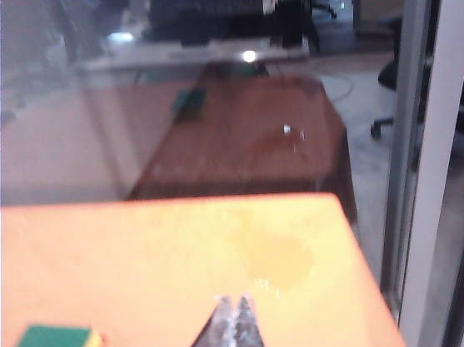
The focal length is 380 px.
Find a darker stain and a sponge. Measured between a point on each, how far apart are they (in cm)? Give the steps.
Darker stain: pixel (279, 256), depth ≈ 45.4 cm
Sponge: pixel (55, 339), depth ≈ 35.1 cm
Difference across the image ≈ 21.5 cm
Depth difference = 45.4 − 35.1 = 10.3 cm
Straight-line distance = √(difference across the image² + depth difference²) = √(21.5² + 10.3²) = 23.8 cm
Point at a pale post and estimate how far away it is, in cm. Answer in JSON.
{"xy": [425, 161], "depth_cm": 47.2}
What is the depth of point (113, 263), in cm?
46.5
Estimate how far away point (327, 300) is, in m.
0.396
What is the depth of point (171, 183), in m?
0.616
